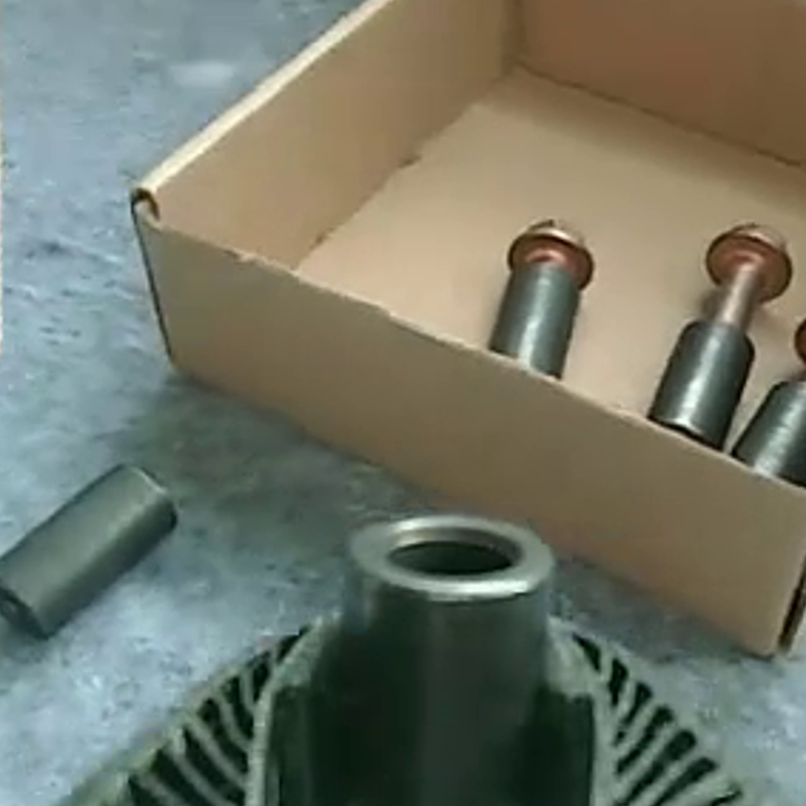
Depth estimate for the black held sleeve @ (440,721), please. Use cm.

Approximately 11.3 cm

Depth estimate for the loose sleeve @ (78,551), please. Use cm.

Approximately 24.3 cm

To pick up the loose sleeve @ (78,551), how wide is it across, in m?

Approximately 0.018 m

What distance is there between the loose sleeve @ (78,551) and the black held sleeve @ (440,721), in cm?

Approximately 15.0 cm

